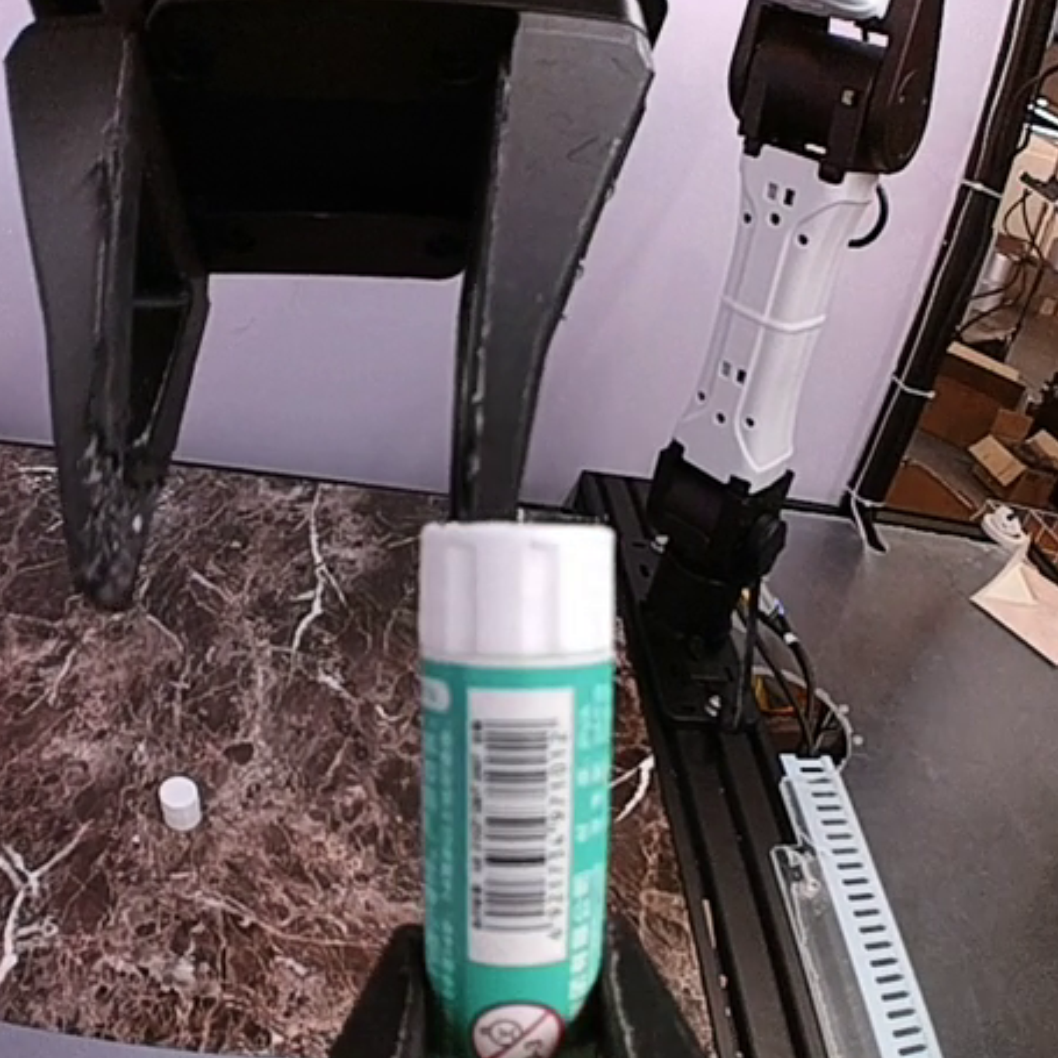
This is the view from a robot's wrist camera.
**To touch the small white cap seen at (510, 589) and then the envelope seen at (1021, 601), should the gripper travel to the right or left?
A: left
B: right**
B

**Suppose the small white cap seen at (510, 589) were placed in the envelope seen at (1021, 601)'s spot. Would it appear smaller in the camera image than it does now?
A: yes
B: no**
A

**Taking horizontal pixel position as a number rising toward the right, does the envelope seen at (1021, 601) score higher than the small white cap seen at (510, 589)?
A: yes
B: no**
A

